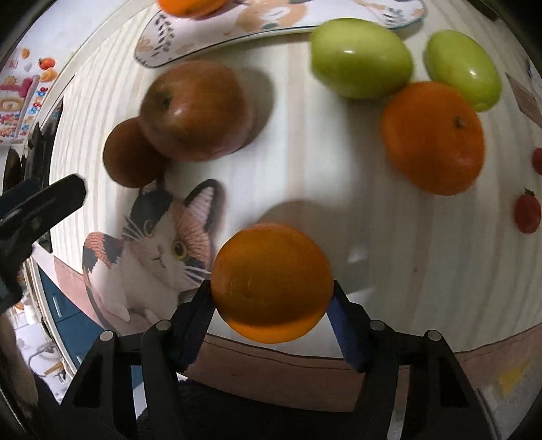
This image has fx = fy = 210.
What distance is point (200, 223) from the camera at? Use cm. It's about 14.7 cm away.
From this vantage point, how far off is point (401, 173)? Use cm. Estimated at 10.6 cm.
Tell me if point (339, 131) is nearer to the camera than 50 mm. No.
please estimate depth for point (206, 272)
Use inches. The camera is 5.9 in from point (206, 272).
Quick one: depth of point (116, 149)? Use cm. 10.5 cm, roughly.
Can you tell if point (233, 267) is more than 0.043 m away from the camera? Yes.
